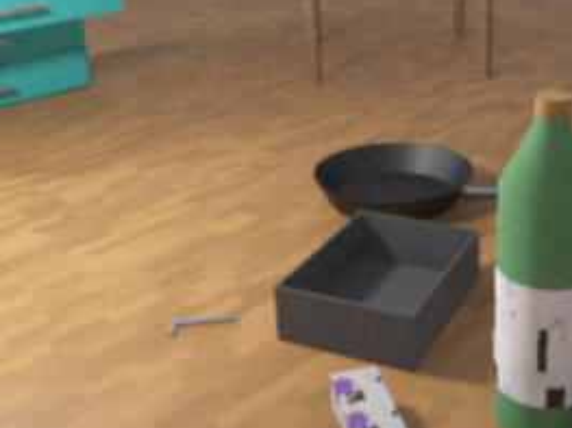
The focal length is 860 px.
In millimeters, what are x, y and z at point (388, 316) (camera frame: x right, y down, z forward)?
(104, 102, 867)

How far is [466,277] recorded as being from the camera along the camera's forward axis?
99.3 cm

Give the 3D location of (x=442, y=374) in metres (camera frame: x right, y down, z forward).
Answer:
(0.159, 0.161, 0.873)

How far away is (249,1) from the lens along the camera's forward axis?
287.8 cm

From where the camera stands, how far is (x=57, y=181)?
1.44 meters

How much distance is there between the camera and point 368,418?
763mm

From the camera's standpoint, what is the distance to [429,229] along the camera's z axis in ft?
3.43

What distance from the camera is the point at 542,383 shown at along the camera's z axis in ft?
2.42

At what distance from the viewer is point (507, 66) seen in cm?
193.0

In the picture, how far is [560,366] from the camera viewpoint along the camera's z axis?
2.393ft

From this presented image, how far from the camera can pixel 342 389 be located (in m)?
0.80
